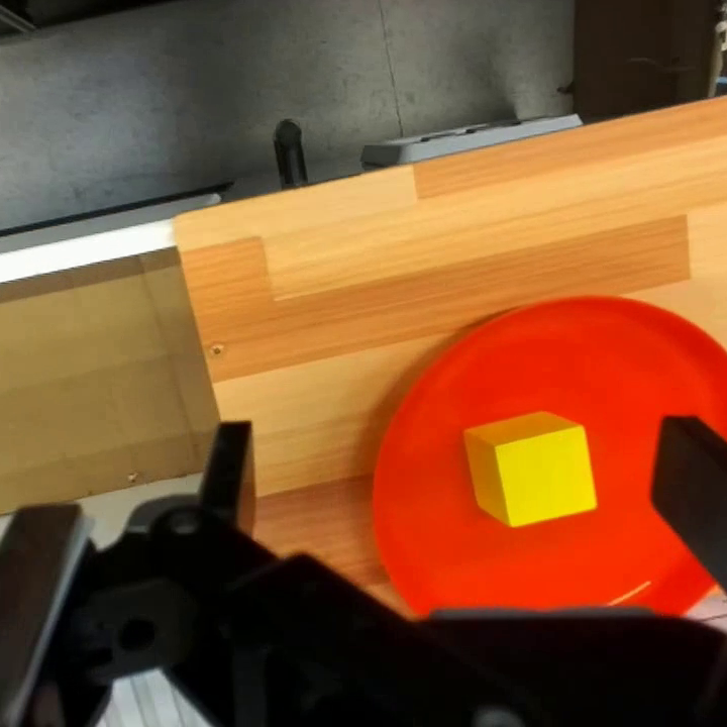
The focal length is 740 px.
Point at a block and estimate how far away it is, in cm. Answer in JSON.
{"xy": [533, 468], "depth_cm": 34.3}
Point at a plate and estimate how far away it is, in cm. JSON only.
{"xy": [595, 354], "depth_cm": 35.9}
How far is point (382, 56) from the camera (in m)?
0.879
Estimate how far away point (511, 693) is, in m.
0.073
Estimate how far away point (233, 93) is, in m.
0.880
